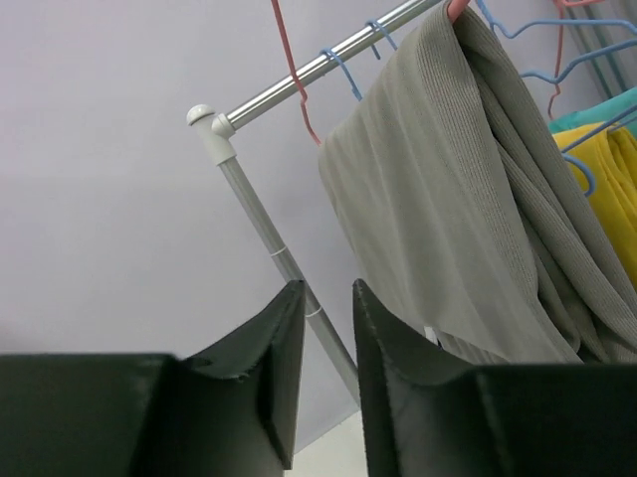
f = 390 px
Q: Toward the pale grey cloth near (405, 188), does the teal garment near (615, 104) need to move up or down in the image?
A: down
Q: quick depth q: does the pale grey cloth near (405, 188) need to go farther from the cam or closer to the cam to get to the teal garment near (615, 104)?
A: farther
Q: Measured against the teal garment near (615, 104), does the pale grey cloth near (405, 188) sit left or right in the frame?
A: left
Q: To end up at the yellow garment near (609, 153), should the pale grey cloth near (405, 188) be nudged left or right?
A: right
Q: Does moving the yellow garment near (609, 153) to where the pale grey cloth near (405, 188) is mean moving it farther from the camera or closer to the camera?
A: closer
